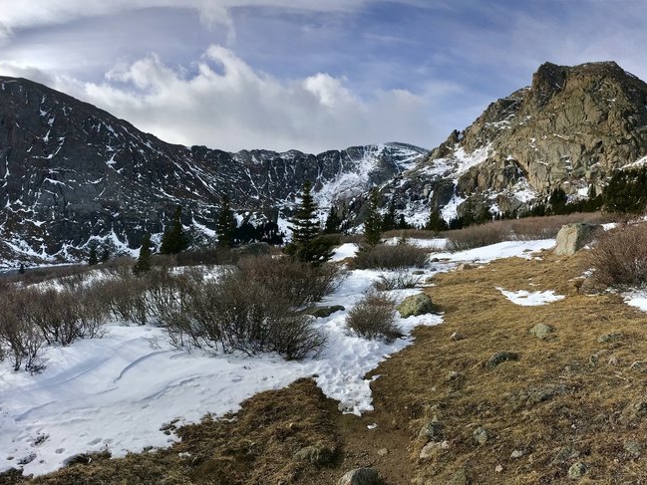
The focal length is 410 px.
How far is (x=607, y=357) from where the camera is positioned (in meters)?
6.57

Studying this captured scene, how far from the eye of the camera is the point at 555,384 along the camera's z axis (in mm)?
6055

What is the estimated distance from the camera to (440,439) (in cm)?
560

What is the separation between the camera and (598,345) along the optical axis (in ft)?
23.8

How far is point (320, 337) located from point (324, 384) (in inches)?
89.7

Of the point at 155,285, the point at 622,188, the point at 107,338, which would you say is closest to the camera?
the point at 107,338

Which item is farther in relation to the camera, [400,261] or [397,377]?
[400,261]

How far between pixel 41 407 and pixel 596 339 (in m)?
9.70

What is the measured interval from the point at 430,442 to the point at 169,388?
4.76 m

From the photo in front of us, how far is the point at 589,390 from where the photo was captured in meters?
5.63

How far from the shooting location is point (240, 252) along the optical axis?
119ft

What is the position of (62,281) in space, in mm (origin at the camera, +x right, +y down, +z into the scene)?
(-14971, 2242, 23609)

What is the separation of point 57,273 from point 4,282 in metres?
4.86

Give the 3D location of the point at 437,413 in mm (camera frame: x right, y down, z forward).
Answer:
(1714, 2591, 6251)

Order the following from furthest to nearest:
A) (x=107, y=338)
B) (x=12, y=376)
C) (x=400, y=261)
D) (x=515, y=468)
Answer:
(x=400, y=261) → (x=107, y=338) → (x=12, y=376) → (x=515, y=468)

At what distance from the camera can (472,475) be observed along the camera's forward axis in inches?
182

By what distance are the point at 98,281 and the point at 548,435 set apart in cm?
1824

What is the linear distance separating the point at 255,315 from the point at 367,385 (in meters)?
3.17

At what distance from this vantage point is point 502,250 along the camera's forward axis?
2541 cm

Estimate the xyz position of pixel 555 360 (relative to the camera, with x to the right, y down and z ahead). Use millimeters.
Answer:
(3944, 2003, 7051)

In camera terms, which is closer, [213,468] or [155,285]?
[213,468]

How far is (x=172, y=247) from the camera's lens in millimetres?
45584
